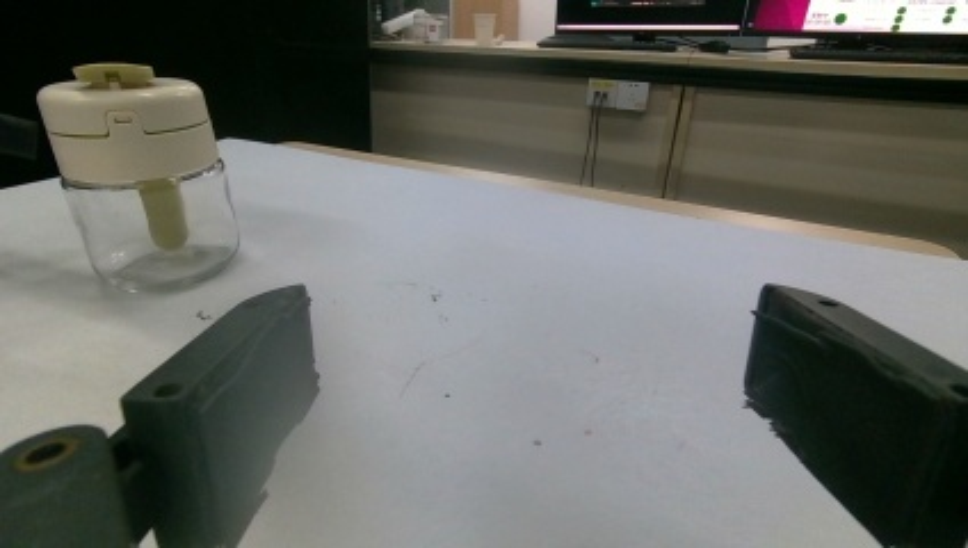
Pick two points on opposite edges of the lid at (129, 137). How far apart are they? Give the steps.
True size ≈ 6.2 cm
Edge pixels: (119, 65), (135, 180)
Size in pixels = √((135 - 119)² + (180 - 65)²) = 116 px
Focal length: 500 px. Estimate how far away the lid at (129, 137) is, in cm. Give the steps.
Depth = focal length × true size / size in pixels = 500 × 6.2 / 116 = 26.7 cm
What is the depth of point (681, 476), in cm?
18.4
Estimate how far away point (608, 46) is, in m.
1.430
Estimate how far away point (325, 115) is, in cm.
129.9
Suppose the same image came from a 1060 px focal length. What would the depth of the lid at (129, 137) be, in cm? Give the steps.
Depth = focal length × true size / size in pixels = 1060 × 6.2 / 116 = 56.7 cm
